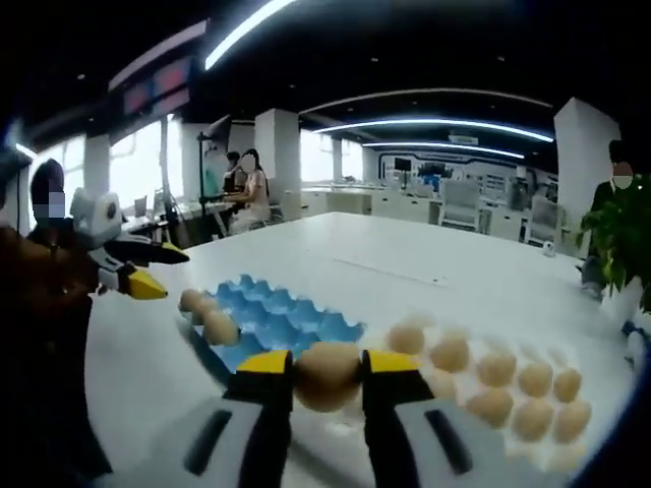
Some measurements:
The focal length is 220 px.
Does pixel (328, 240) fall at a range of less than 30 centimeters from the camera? Nope
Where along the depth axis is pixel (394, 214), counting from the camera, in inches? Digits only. 100.6
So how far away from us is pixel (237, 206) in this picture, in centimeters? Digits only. 231.0
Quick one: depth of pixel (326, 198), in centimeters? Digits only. 321.5
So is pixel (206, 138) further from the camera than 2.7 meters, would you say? Nope
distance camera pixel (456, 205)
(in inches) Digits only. 81.2
